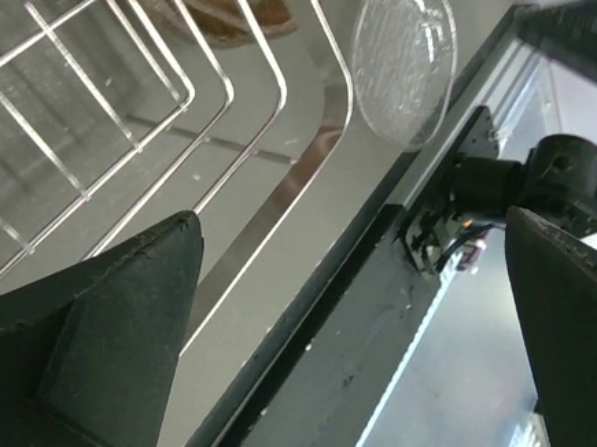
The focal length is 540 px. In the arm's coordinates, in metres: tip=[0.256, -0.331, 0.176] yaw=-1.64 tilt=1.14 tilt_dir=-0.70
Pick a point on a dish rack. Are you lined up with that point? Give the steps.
Dish rack: at (67, 124)
Spot straight below the gripper: (86, 186)
Gap right in the picture ≈ -0.008 m
Gap up in the picture ≈ 0.029 m
Picture right, in the arm's axes = (cos(yaw), sin(yaw)) = (cos(-1.64), sin(-1.64)) = (-0.069, -0.998)
Picture up, in the arm's axes = (-sin(yaw), cos(yaw)) = (0.998, -0.069)
Move = gap right × picture right + gap up × picture up = -0.008 × (-0.069, -0.998) + 0.029 × (0.998, -0.069) = (0.029, 0.006) m
New position = tip + move = (0.256, -0.331) + (0.029, 0.006) = (0.285, -0.325) m
Distance to move = √(0.029² + 0.006²) = 0.030 m
Lined up (within 0.02 m)? 0.030 ≥ 0.02, so no
